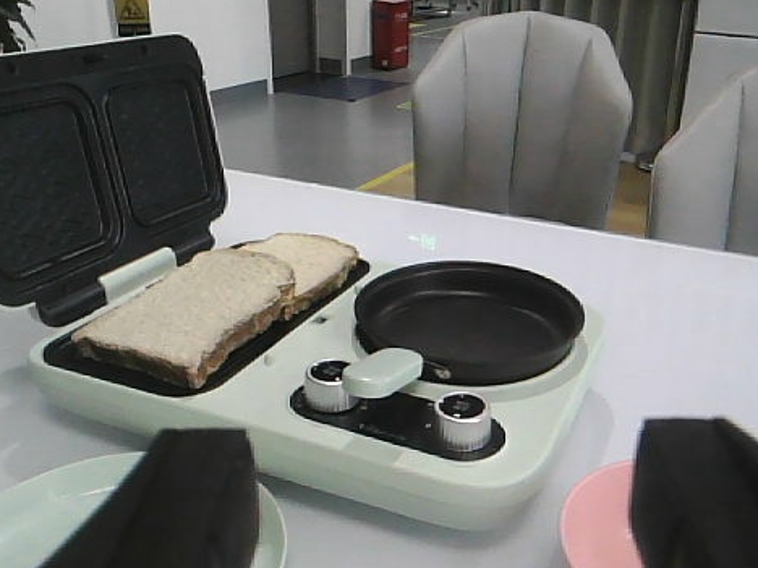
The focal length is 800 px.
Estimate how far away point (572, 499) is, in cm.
40.1
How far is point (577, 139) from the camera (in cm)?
175.2
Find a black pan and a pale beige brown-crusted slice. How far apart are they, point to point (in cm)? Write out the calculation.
Black pan: pixel (486, 322), depth: about 59.0 cm
Pale beige brown-crusted slice: pixel (177, 330), depth: about 51.9 cm
Difference in the image plane: about 20.6 cm
Depth difference = 59.0 - 51.9 = 7.1 cm
Distance = sqrt(difference in the image plane^2 + depth difference^2) = sqrt(20.6^2 + 7.1^2) = 21.8 cm
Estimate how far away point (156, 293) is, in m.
0.567
